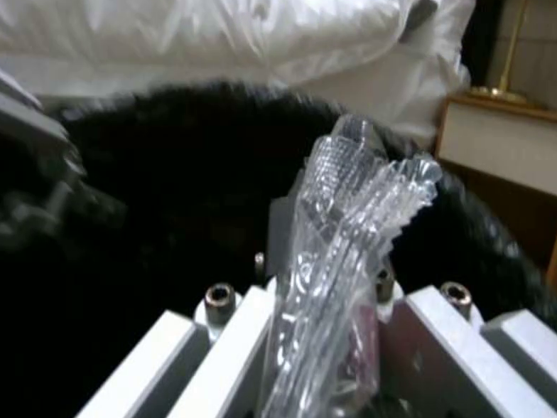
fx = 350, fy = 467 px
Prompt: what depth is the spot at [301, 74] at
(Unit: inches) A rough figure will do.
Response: 28

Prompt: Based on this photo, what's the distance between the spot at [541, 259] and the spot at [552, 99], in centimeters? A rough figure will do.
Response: 40

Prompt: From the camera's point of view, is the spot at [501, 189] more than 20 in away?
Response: Yes.

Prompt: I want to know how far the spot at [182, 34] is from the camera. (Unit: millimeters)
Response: 572

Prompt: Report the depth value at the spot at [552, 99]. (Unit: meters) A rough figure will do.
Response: 1.11

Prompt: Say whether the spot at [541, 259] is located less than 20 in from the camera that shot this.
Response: No.

